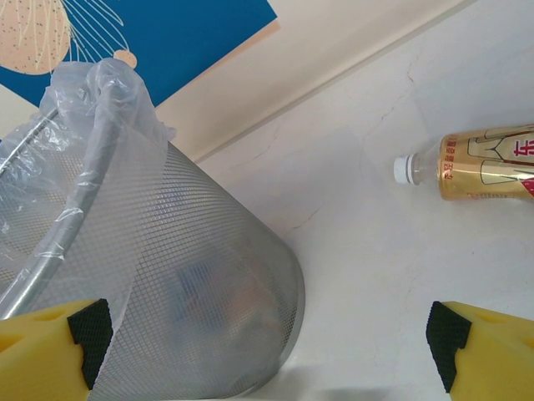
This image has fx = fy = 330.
Question: how far sideways is the bin at pixel [192, 301] from the tool tip
(Unit: cm) Tell me briefly.
Answer: That's 5.7 cm left.

Question: how far sideways is the brownish tea bottle at pixel [493, 163] from the tool tip
(Unit: cm) Tell me briefly.
Answer: That's 18.5 cm right.

Question: How far forward along the gripper's pointing direction does the brownish tea bottle at pixel [493, 163] sit relative to the gripper's fingertips? (Unit: cm) Tell me briefly.
Answer: About 18.6 cm along the axis.

Question: How far ahead along the tool axis is the bin at pixel [192, 301] from the TCP? (Unit: cm) Tell me briefly.
Answer: It's 11.6 cm.

